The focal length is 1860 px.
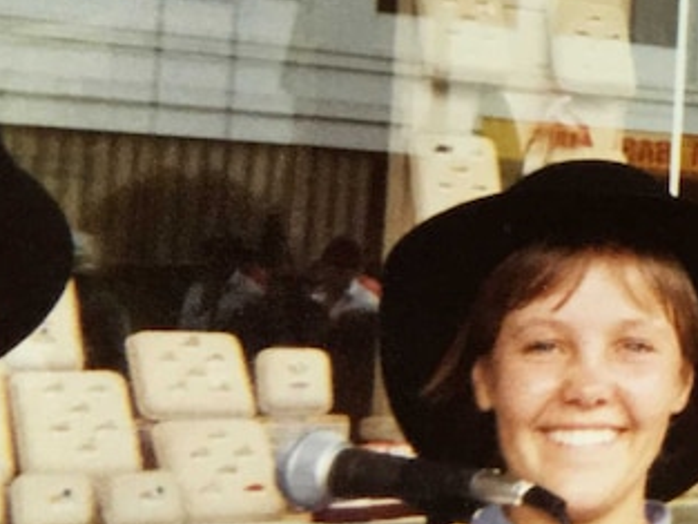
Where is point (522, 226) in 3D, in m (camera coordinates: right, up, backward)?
(0.26, 0.05, -2.82)

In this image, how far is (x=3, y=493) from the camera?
2.41 m

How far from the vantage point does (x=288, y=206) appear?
104 inches

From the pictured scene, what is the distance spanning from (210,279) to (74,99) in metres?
0.31

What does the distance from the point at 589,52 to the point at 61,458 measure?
105cm

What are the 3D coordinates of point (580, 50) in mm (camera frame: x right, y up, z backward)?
(362, 331, -2902)

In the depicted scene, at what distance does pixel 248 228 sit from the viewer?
262 centimetres

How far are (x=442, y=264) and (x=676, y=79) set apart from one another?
1.82 ft

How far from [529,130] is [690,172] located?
13.4 inches

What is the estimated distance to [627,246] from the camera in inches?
112

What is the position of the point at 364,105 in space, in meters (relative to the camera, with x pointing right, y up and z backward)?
(0.02, 0.22, -2.70)

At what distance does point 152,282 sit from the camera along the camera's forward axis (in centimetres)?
253

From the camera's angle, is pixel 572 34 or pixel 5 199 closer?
pixel 5 199

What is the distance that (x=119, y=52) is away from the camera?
8.23 ft

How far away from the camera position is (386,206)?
273 cm

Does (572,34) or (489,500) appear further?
(572,34)

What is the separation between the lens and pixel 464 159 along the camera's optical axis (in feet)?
9.13

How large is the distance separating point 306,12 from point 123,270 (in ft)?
1.51

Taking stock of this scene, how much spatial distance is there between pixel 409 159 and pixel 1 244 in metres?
0.64

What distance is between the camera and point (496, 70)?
9.20ft
